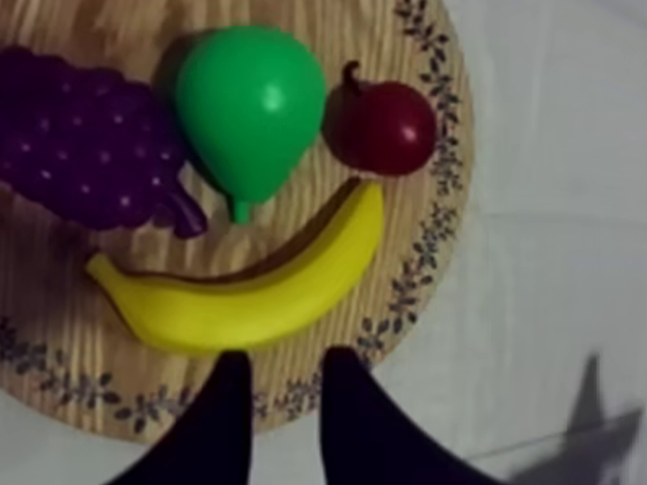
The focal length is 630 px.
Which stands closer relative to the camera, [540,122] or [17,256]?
[17,256]

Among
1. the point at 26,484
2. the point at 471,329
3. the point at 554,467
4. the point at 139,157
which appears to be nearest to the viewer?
the point at 139,157

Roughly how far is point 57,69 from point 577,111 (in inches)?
14.72

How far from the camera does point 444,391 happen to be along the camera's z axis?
0.41 m

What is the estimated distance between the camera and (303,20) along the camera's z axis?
0.33m

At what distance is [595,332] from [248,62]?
37.2 centimetres

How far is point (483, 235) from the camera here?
0.41 meters

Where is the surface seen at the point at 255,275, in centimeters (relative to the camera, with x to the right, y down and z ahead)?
(-3.6, 1.8, 33.2)

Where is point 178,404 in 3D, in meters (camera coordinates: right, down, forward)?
(-0.074, 0.084, 0.312)

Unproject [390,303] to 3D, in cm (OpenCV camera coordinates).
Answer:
(3.9, 3.5, 36.3)

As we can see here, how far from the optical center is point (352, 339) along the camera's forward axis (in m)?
0.35

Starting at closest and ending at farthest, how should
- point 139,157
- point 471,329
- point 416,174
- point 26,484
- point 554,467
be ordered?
point 139,157, point 26,484, point 416,174, point 471,329, point 554,467

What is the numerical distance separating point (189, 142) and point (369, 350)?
0.16 m

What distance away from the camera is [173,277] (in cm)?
31.2

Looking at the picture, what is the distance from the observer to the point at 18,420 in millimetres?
283

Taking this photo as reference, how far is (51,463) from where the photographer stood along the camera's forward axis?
0.29m

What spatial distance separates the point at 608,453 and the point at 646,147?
0.28 meters

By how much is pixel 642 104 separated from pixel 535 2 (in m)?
0.16

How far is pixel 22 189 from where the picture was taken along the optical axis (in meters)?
0.24

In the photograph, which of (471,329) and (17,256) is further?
(471,329)

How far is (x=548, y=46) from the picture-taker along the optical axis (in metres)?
0.43

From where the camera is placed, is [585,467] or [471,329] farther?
[585,467]

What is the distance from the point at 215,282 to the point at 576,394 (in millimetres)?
323
